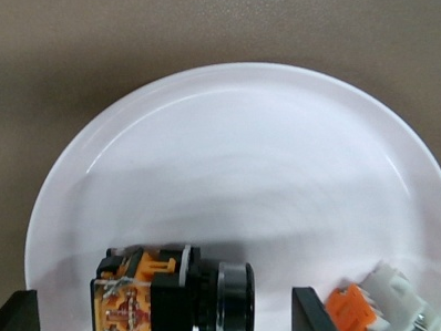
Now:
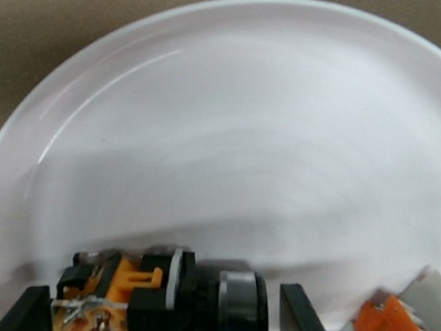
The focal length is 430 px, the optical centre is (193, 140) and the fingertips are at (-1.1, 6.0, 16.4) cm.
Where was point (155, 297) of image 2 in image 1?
[171, 279]
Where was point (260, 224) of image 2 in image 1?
[250, 226]
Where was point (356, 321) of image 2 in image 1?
[326, 304]
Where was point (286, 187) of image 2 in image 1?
[269, 198]
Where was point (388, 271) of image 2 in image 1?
[350, 264]
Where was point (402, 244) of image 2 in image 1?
[360, 242]
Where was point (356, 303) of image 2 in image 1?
[326, 290]
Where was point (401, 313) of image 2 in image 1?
[359, 296]
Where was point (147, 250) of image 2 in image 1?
[163, 246]
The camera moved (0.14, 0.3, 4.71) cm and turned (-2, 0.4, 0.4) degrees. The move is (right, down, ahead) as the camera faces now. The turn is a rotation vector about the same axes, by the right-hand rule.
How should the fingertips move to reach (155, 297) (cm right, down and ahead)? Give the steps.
Match in image 1: (171, 279)
Lens distortion: small
Corrected for the turn = (171, 279) rotated by (2, -0.4, -0.4) degrees = (169, 263)
Disparity in y = 263 - 297 = -34 px
Pixels from centre = 263 - 140 = 123 px
Depth = (focal length * move down - pixels from centre * move ahead) / disparity = (430 * 0.3 - 123 * 4.71) / (-34) = (129 - 579.33) / (-34) = -450.33 / (-34) = 13.2 cm
Right of the camera = (x - centre x) * depth / focal length = (155 - 193) * 13.2 / 430 = -1.2 cm
Down from the camera = (y - centre y) * depth / focal length = (297 - 140) * 13.2 / 430 = 4.8 cm
Offset = (right, down, depth) - fingertips = (-1.2, 4.8, 13.2) - (-1.1, 6.0, 16.4) = (-0.1, -1.2, -3.2) cm
Between the fingers? maybe
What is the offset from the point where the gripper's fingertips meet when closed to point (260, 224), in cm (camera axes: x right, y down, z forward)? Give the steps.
Match in image 1: (250, 226)
Lens distortion: small
Corrected for the turn = (250, 226) rotated by (2, -0.4, -0.4) degrees = (247, 210)
Disparity in y = 210 - 224 = -14 px
Pixels from centre = 210 - 140 = 70 px
Depth = (focal length * move down - pixels from centre * move ahead) / disparity = (430 * 0.3 - 70 * 4.71) / (-14) = (129 - 329.7) / (-14) = -200.7 / (-14) = 14.3 cm
Right of the camera = (x - centre x) * depth / focal length = (260 - 193) * 14.3 / 430 = 2.2 cm
Down from the camera = (y - centre y) * depth / focal length = (224 - 140) * 14.3 / 430 = 2.8 cm
Offset = (right, down, depth) - fingertips = (2.2, 2.8, 14.3) - (-1.1, 6.0, 16.4) = (3.3, -3.2, -2.1) cm
Between the fingers? no
